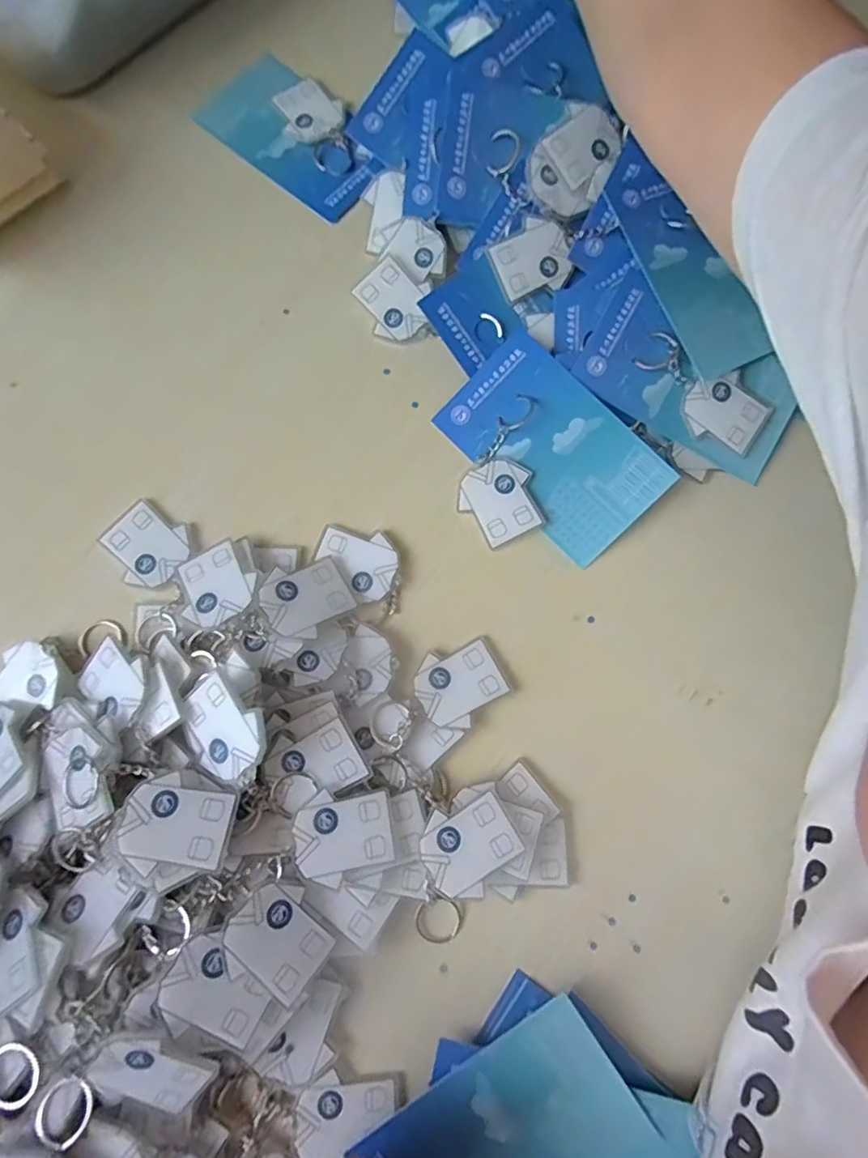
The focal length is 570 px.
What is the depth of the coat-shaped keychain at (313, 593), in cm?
32.6
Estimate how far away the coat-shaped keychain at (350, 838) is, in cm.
29.3
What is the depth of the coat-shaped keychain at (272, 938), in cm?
27.9
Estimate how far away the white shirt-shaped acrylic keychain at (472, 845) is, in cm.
29.8
